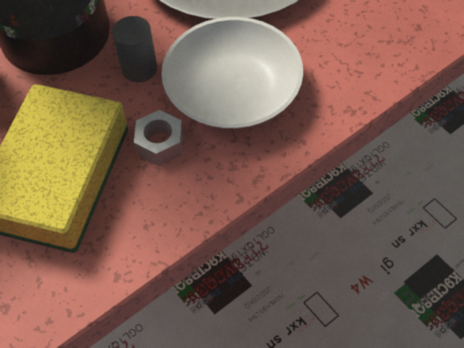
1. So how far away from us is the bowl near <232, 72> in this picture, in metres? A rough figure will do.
It's about 0.54 m away.
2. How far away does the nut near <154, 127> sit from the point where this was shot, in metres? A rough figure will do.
About 0.51 m from the camera.
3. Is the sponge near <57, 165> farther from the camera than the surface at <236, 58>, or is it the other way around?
The surface at <236, 58> is further away.
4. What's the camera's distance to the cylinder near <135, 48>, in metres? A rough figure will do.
Maybe 0.51 m.
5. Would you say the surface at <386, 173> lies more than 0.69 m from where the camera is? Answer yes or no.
yes
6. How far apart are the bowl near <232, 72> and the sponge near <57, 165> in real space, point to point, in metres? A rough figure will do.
Close to 0.15 m.
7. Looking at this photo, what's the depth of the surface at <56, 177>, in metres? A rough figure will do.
Its depth is about 0.47 m.
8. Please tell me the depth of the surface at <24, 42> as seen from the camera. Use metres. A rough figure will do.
The surface at <24, 42> sits about 0.52 m away.
